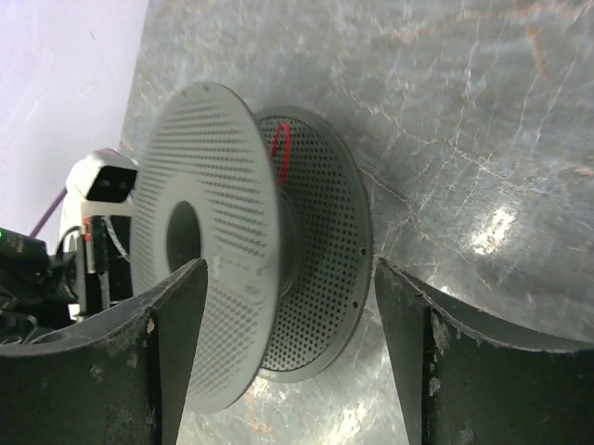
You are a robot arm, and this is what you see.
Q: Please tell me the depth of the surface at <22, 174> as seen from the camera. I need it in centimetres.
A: 59.7 centimeters
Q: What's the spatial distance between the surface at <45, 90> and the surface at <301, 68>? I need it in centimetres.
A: 49.7 centimeters
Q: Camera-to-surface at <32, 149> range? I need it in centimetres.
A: 58.3 centimeters
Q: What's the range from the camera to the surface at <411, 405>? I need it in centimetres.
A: 10.7 centimeters
